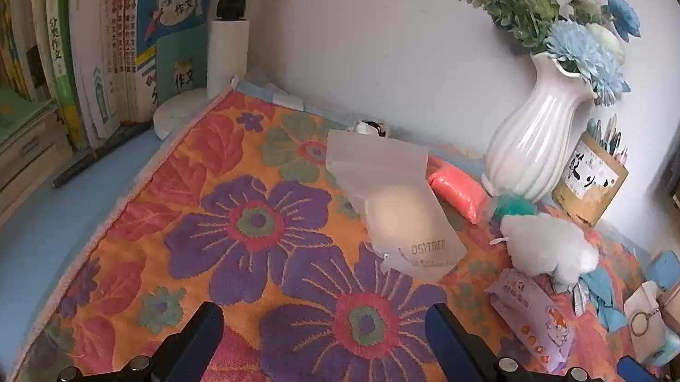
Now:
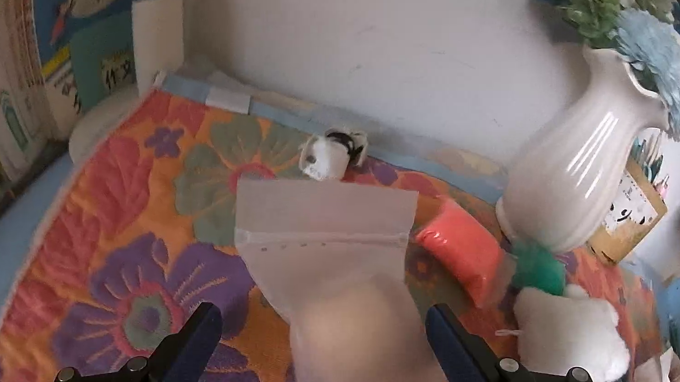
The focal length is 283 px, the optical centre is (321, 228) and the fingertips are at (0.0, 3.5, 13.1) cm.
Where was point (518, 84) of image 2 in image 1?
[490, 90]
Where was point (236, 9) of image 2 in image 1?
[285, 36]
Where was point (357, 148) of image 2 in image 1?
[383, 132]
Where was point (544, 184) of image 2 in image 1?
[510, 150]
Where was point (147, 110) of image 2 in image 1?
[229, 101]
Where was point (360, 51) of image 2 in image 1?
[377, 72]
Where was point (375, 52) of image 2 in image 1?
[387, 72]
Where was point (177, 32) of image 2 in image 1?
[245, 49]
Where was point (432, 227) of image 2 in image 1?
[437, 174]
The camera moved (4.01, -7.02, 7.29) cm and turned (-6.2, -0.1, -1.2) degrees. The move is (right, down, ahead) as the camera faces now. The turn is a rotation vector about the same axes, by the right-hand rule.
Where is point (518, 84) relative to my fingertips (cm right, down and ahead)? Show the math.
In image 1: (490, 90)
Lens distortion: too large to triangulate
Estimated depth ≈ 19.4 cm
Right of the camera ≈ 18.7 cm
Down from the camera ≈ -13.8 cm
From the fingertips = (right, down, depth) − fingertips = (18.7, -13.8, 19.4) − (0.0, 3.5, 13.1) = (18.7, -17.3, 6.3) cm
Would closing now pinch that exact spot? no
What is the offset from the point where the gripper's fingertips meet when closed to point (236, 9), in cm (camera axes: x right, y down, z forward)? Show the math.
In image 1: (285, 36)
Lens distortion: too large to triangulate
Estimated depth ≈ 20.1 cm
Right of the camera ≈ -8.2 cm
Down from the camera ≈ -21.0 cm
From the fingertips = (right, down, depth) − fingertips = (-8.2, -21.0, 20.1) − (0.0, 3.5, 13.1) = (-8.2, -24.5, 7.0) cm
Would closing now pinch that exact spot? no
